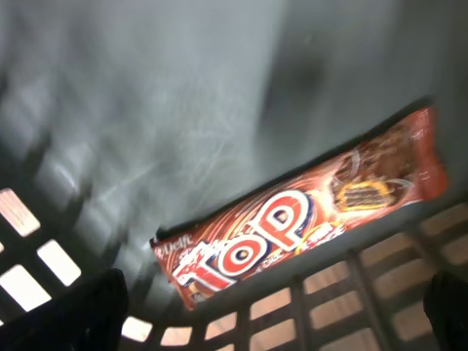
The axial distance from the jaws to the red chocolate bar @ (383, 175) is 79 mm.
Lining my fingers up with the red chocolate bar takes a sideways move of 58 mm right.
